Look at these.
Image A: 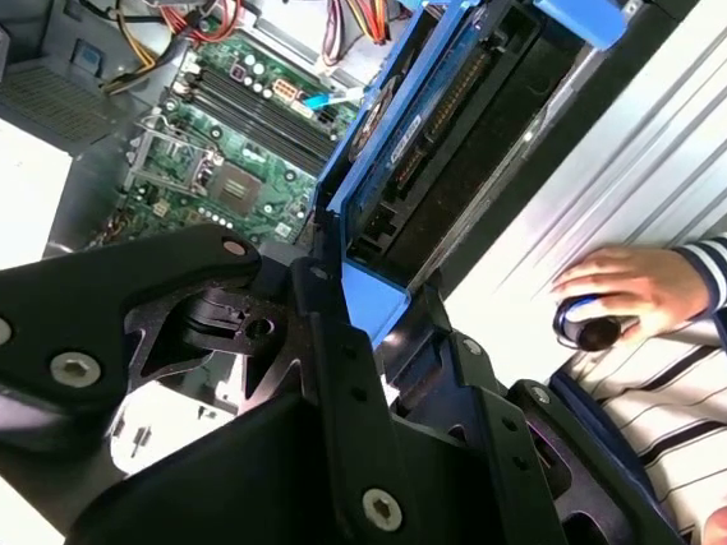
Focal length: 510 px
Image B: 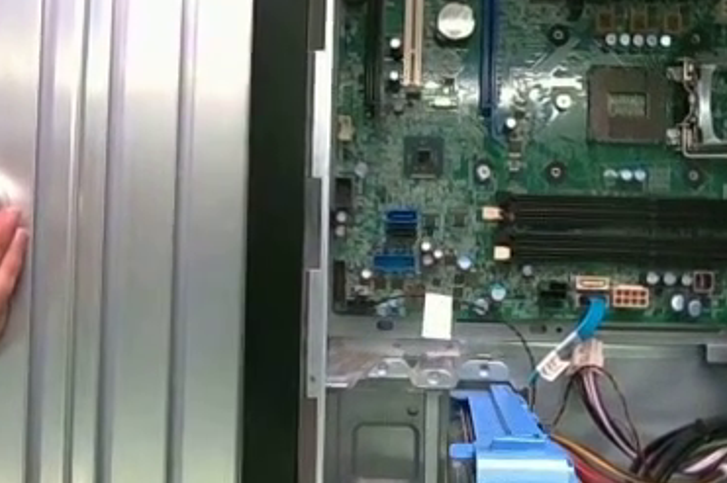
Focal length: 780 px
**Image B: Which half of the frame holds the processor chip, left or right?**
Right.

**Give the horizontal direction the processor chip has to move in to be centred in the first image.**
Right.

